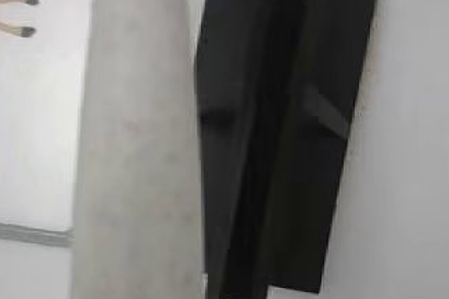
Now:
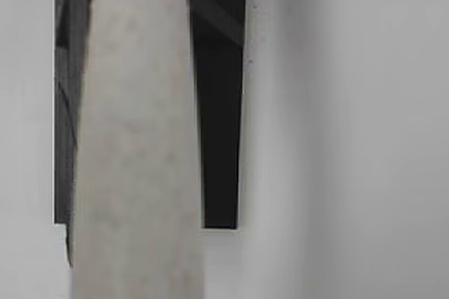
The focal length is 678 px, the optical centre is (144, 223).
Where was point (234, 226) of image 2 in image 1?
[318, 291]
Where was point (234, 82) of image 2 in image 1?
[335, 169]
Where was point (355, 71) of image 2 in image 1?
[443, 173]
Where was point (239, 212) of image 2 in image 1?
[323, 280]
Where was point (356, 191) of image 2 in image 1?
[431, 277]
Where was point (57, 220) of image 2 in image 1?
hidden
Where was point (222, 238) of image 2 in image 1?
out of view
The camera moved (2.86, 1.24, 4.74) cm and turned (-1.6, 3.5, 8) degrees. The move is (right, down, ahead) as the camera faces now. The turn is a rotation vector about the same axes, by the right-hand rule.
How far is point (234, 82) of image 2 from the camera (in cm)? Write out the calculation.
Match in image 1: (335, 169)
Lens distortion: small
Corrected for the turn = (335, 169) rotated by (1.6, -3.5, -8) degrees = (281, 128)
Shift in x = 281 − 234 = 47 px
Pixels from centre = 281 − 144 = 137 px
Depth = (focal length × move right − pixels from centre × move ahead) ÷ shift = (678 × 2.86 − 137 × 4.74) ÷ 47 = (1939.08 − 649.38) ÷ 47 = 1289.7 ÷ 47 = 27.4 cm
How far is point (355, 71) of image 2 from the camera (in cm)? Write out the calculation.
Match in image 1: (443, 173)
Lens distortion: small
Corrected for the turn = (443, 173) rotated by (1.6, -3.5, -8) degrees = (385, 118)
Shift in y = 118 − 71 = 47 px
Pixels from centre = 118 − 223 = -105 px
Depth = (focal length × move down − pixels from centre × move ahead) ÷ shift = (678 × 1.24 − (-105) × 4.74) ÷ 47 = (840.72 − (-497.7)) ÷ 47 = 1338.42 ÷ 47 = 28.5 cm
